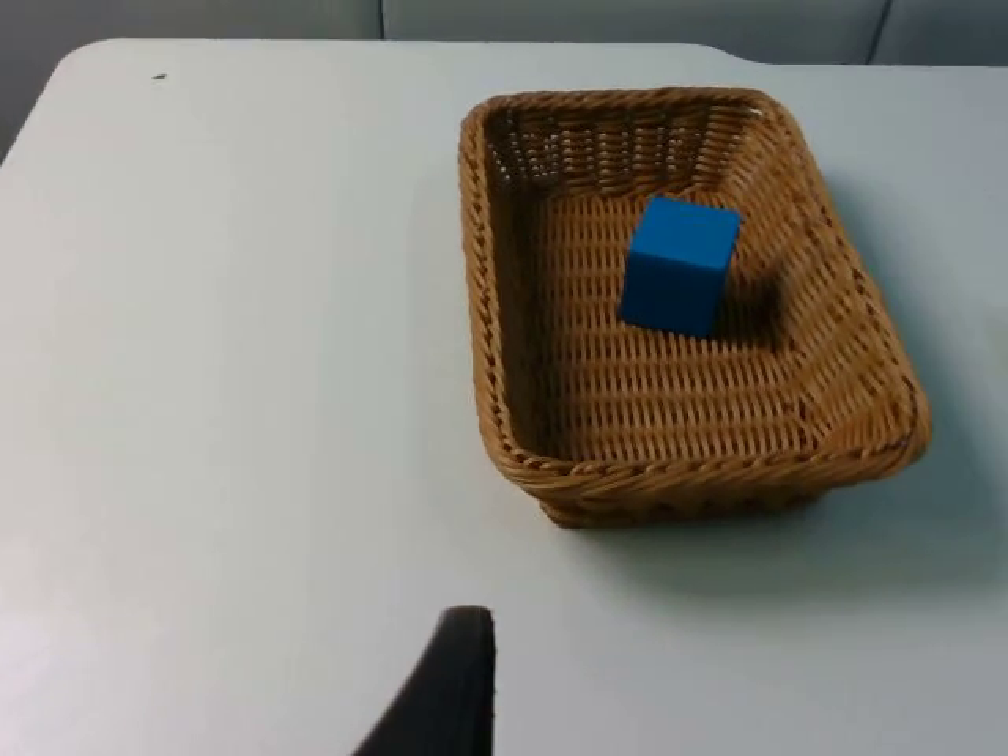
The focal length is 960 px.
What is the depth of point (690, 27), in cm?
79.9
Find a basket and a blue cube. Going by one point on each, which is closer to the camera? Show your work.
Basket: at (490, 363), depth ~ 45.2 cm
Blue cube: at (678, 265), depth ~ 50.0 cm
Compare the depths: 45.2 < 50.0
Closer: basket
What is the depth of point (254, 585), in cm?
44.4
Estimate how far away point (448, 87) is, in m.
0.72
